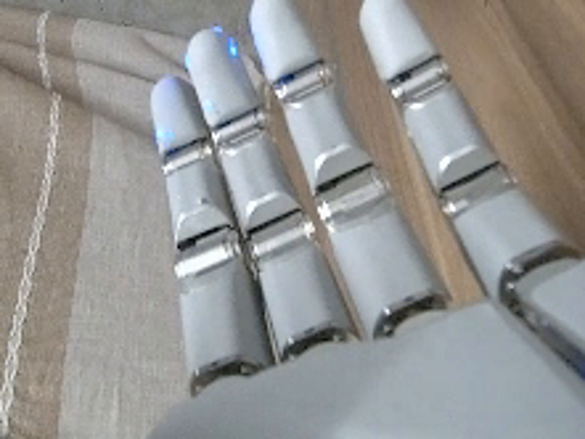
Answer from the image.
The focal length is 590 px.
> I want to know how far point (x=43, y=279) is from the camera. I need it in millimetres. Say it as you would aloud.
Six hundred sixty-six millimetres
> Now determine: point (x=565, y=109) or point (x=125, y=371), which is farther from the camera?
Point (x=125, y=371)
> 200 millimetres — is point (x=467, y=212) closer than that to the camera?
Yes
